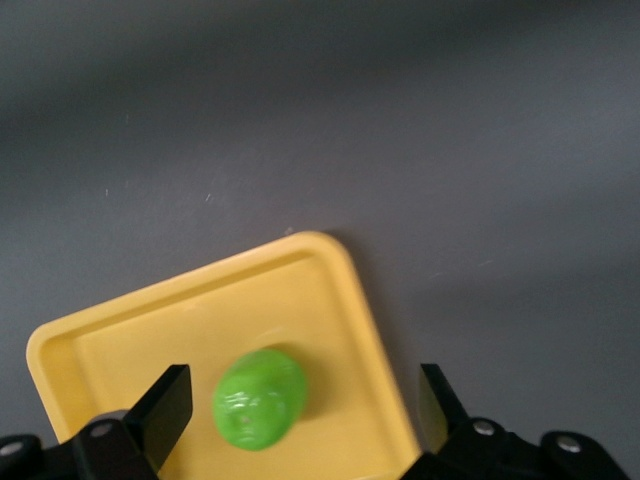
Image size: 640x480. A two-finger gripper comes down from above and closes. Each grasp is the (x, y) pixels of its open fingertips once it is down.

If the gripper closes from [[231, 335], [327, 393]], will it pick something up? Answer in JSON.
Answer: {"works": false, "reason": "slips"}

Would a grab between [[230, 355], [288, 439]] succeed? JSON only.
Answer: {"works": true}

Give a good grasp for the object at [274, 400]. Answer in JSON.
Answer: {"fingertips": [[212, 370], [306, 427]]}

